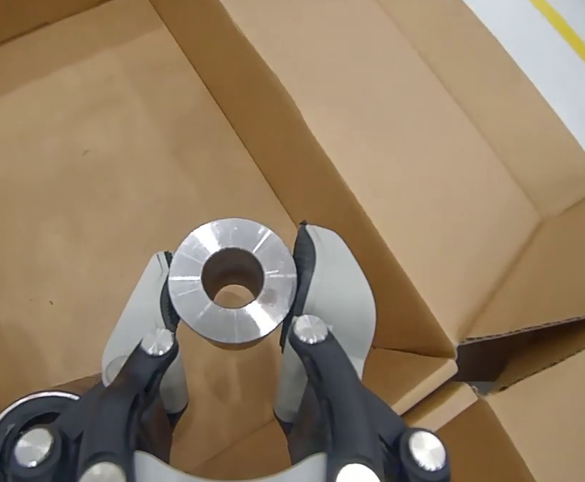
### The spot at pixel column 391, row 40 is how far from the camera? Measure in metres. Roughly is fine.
about 0.29 metres

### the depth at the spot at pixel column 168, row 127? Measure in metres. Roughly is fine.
about 0.22 metres

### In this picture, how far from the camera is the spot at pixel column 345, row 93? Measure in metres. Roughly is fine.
about 0.20 metres

